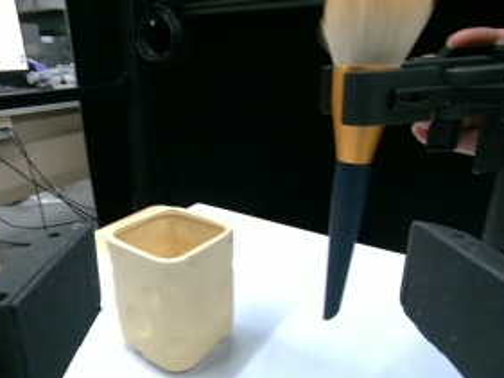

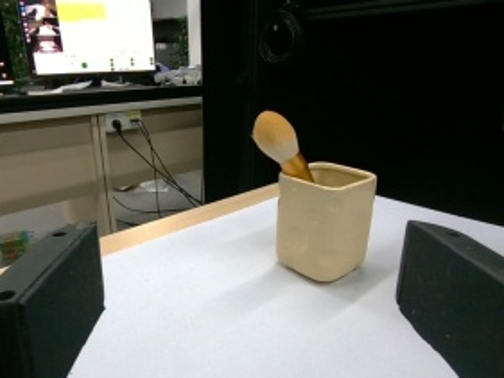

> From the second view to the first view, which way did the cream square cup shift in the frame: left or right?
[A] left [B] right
A
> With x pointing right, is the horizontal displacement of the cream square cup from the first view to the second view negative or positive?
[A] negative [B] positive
B
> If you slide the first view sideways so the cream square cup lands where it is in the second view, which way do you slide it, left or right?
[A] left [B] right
B
